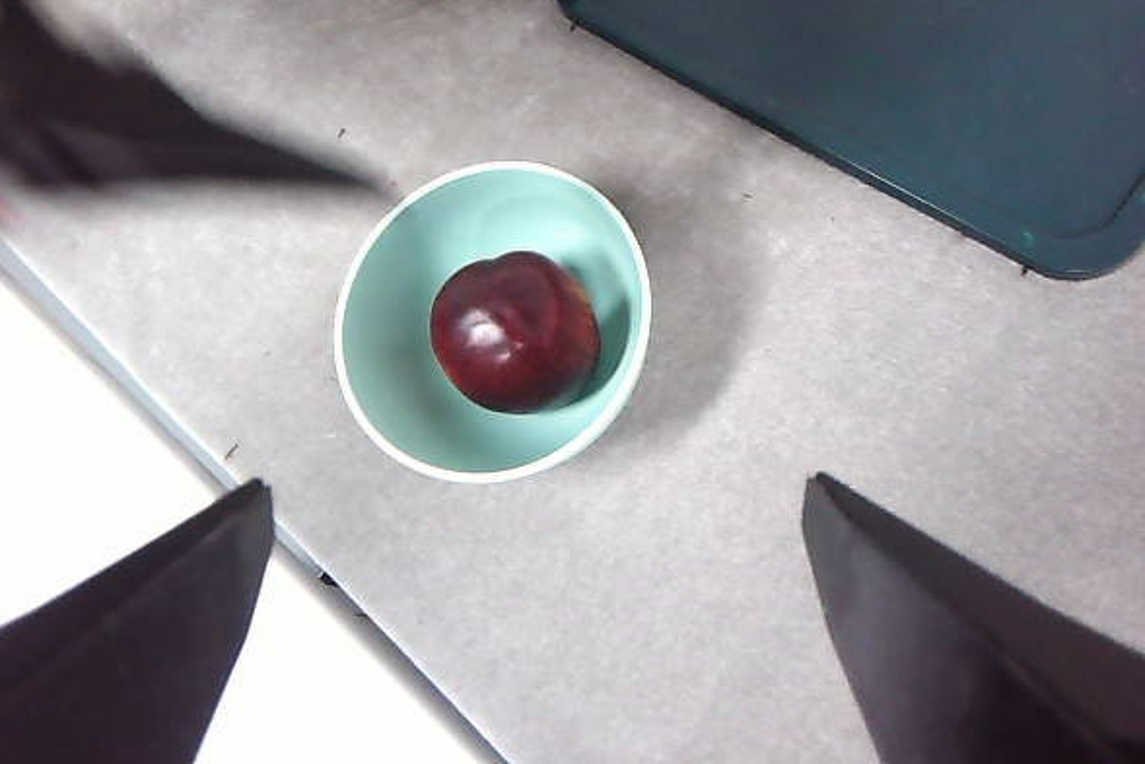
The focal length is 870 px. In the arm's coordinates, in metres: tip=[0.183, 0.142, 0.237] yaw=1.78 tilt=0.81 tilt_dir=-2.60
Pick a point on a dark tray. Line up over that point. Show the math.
Dark tray: pixel (914, 0)
Spot straight below the gripper: (733, 596)
Error right in the picture ~ 0.091 m
Error up in the picture ~ 0.227 m
Picture right, in the arm's axes = (cos(yaw), sin(yaw)) = (cos(1.78), sin(1.78)) = (-0.208, 0.978)
Picture up, in the arm's axes = (-sin(yaw), cos(yaw)) = (-0.978, -0.208)
Move = error right * picture right + error up * picture up = 0.091 * (-0.208, 0.978) + 0.227 * (-0.978, -0.208) = (-0.241, 0.042) m
Goal = tip + move = (0.183, 0.142) + (-0.241, 0.042) = (-0.058, 0.184) m
Length of the move = sqrt((-0.241)**2 + 0.042**2) = 0.245 m
Lined up to begin with (within 0.02 m)? 0.245 >= 0.02, so no
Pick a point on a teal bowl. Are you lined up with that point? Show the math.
Teal bowl: pixel (481, 210)
Spot straight below the gripper: (733, 596)
Error right in the picture ~ -0.083 m
Error up in the picture ~ 0.144 m
Picture right, in the arm's axes = (cos(yaw), sin(yaw)) = (cos(1.78), sin(1.78)) = (-0.208, 0.978)
Picture up, in the arm's axes = (-sin(yaw), cos(yaw)) = (-0.978, -0.208)
Move = error right * picture right + error up * picture up = -0.083 * (-0.208, 0.978) + 0.144 * (-0.978, -0.208) = (-0.124, -0.111) m
Goal = tip + move = (0.183, 0.142) + (-0.124, -0.111) = (0.059, 0.031) m
Length of the move = sqrt((-0.124)**2 + (-0.111)**2) = 0.166 m
Lined up (within 0.02 m)? 0.166 >= 0.02, so no
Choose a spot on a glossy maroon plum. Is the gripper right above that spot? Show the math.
Glossy maroon plum: pixel (516, 335)
Spot straight below the gripper: (733, 596)
Error right in the picture ~ -0.058 m
Error up in the picture ~ 0.081 m
Picture right, in the arm's axes = (cos(yaw), sin(yaw)) = (cos(1.78), sin(1.78)) = (-0.208, 0.978)
Picture up, in the arm's axes = (-sin(yaw), cos(yaw)) = (-0.978, -0.208)
Move = error right * picture right + error up * picture up = -0.058 * (-0.208, 0.978) + 0.081 * (-0.978, -0.208) = (-0.067, -0.074) m
Goal = tip + move = (0.183, 0.142) + (-0.067, -0.074) = (0.116, 0.068) m
Length of the move = sqrt((-0.067)**2 + (-0.074)**2) = 0.100 m
Lined up (within 0.02 m)? 0.100 >= 0.02, so no
